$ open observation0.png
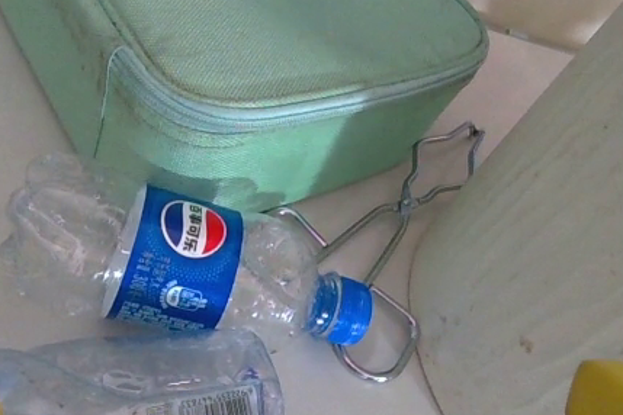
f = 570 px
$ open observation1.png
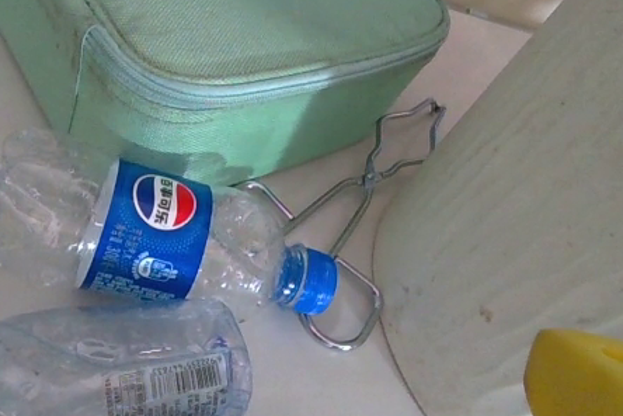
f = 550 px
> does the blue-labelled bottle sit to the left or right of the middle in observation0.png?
left
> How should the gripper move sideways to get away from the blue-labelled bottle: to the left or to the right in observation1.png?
right
